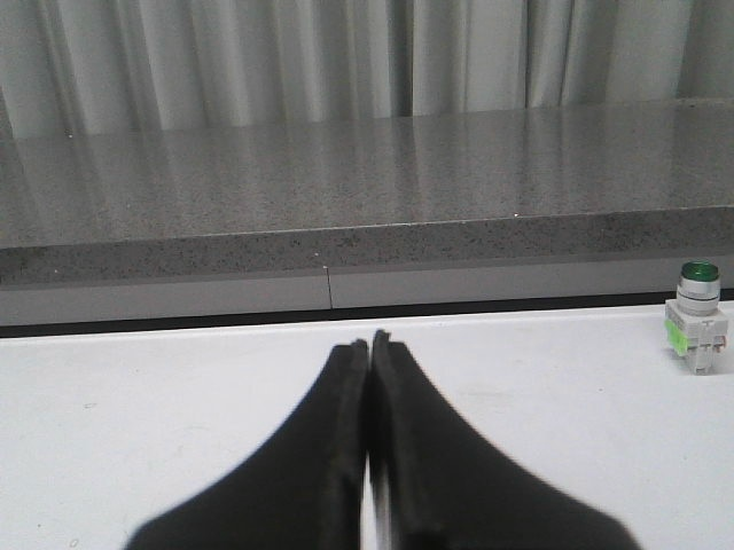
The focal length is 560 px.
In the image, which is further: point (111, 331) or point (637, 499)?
point (111, 331)

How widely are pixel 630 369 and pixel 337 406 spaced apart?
0.419 metres

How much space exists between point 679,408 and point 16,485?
449mm

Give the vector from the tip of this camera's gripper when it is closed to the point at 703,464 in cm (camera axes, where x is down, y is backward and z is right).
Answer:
(9.7, -23.2, 20.6)

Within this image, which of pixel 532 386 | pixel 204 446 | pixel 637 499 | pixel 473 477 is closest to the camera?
pixel 473 477

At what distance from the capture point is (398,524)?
0.068 meters

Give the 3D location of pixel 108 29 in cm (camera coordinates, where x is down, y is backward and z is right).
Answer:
(-39.9, -102.3, -46.5)

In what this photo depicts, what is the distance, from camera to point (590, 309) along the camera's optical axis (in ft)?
1.736

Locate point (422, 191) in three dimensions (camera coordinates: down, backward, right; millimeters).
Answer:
(-63, -592, 58)

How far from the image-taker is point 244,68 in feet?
3.303

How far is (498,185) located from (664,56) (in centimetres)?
68.4

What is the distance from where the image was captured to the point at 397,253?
0.514 m

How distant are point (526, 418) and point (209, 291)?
30.9 cm

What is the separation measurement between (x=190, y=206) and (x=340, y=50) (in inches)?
21.46

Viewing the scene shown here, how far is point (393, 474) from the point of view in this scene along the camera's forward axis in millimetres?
74

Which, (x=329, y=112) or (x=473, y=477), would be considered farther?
(x=329, y=112)

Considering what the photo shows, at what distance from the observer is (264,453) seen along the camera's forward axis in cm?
7.2

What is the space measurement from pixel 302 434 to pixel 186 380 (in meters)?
0.427

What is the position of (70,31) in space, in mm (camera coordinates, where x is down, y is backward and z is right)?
(-383, -992, -516)

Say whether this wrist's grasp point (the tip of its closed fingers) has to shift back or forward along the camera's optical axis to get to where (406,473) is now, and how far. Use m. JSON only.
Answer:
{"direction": "back", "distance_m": 0.050}

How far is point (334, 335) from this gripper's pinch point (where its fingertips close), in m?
0.408

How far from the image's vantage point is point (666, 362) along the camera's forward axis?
44.6cm

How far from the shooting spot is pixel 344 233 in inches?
19.97

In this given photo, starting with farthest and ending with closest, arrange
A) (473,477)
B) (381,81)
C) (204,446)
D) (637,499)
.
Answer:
(381,81) → (204,446) → (637,499) → (473,477)

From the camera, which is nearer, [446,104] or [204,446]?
[204,446]

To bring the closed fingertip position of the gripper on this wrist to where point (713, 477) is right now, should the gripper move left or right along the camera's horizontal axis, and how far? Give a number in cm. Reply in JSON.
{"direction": "right", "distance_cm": 20.6}

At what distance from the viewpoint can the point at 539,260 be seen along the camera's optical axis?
0.519 meters
